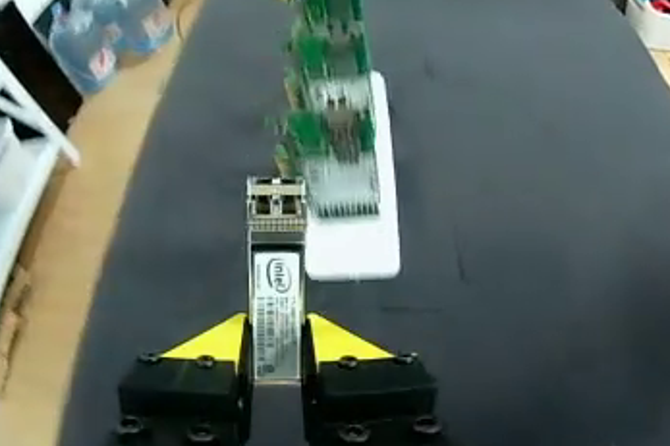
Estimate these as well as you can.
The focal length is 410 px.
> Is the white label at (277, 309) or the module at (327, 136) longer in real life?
The module.
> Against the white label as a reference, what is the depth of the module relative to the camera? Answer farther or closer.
Farther.
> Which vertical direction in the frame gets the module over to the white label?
Down.
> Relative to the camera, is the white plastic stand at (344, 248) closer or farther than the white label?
Farther.
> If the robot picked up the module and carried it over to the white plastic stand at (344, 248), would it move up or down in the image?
Down.
